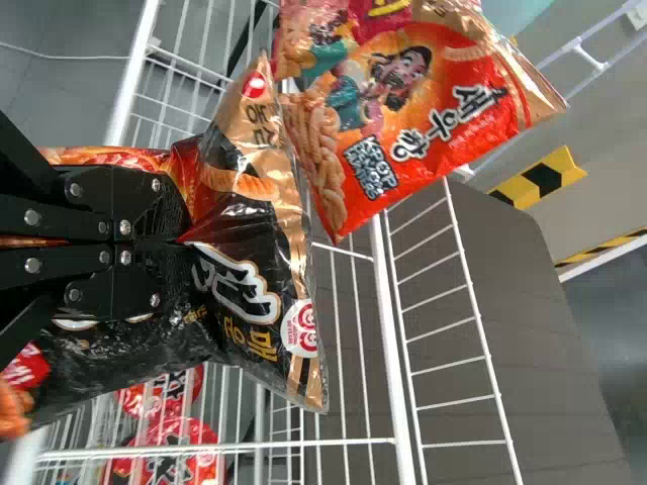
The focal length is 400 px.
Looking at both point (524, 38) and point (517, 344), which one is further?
point (524, 38)

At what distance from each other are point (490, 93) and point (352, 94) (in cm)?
11.9

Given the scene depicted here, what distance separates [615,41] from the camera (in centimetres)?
127.1

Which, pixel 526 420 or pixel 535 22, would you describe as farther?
pixel 535 22

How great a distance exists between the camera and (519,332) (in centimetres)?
78.8

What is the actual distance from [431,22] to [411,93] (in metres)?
0.06

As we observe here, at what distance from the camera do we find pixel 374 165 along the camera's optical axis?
0.34m

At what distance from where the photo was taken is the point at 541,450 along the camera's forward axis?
0.67m

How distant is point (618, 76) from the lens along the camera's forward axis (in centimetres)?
123.3

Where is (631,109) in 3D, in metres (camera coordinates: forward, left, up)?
(1.182, -0.908, 0.393)

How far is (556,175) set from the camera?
134.7 cm

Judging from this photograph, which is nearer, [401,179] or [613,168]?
[401,179]

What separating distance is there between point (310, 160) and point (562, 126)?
1321 mm

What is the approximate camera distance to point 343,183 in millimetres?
359

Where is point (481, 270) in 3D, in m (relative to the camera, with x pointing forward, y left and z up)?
(0.815, -0.315, -0.062)

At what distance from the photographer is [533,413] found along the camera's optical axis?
70.5 cm

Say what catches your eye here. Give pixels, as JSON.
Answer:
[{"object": "black snack bag", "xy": [238, 293]}]

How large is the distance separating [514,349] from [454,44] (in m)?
0.63
